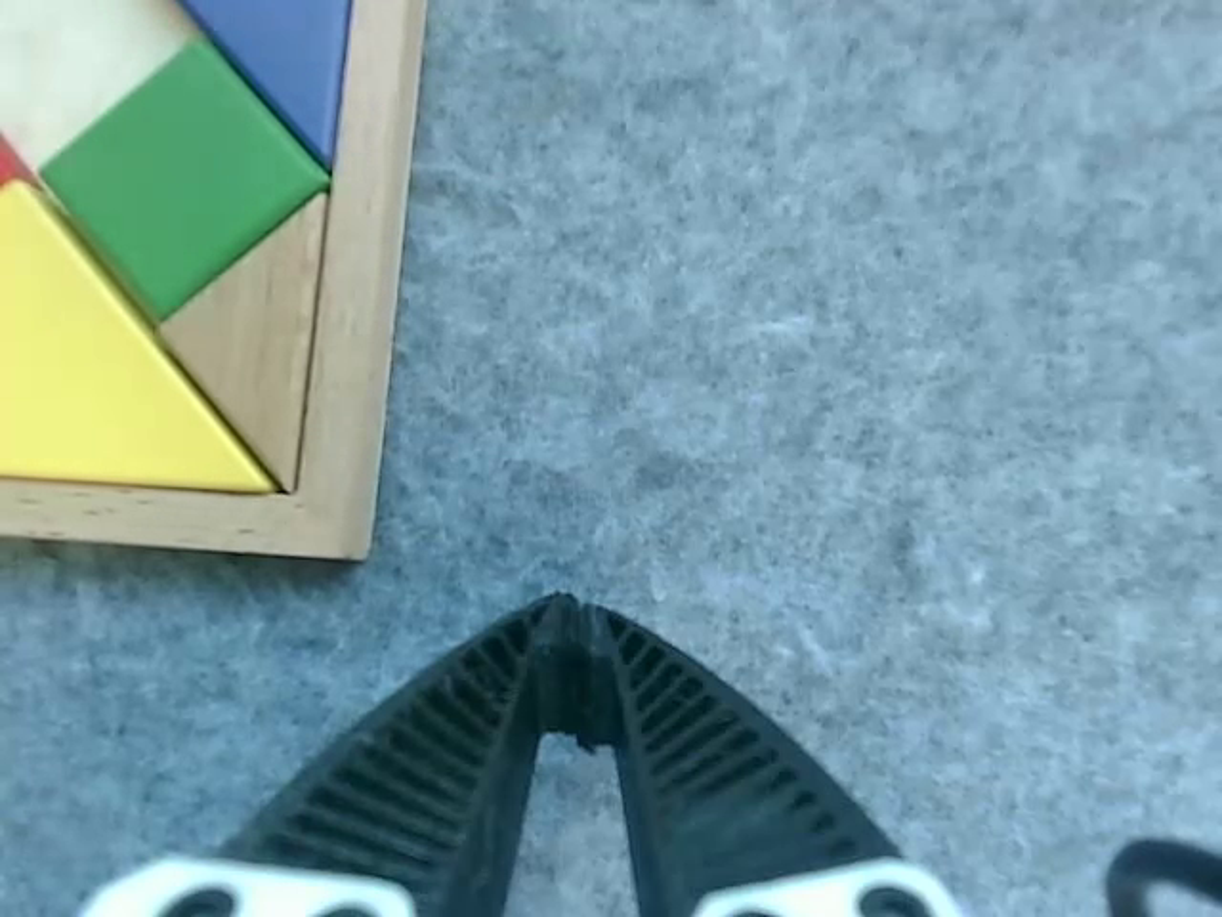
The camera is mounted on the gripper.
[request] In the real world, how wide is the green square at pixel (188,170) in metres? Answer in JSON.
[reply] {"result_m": 0.035}
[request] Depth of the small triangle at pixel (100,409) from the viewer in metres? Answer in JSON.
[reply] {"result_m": 0.134}
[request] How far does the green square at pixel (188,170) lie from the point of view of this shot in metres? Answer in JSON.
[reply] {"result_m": 0.138}
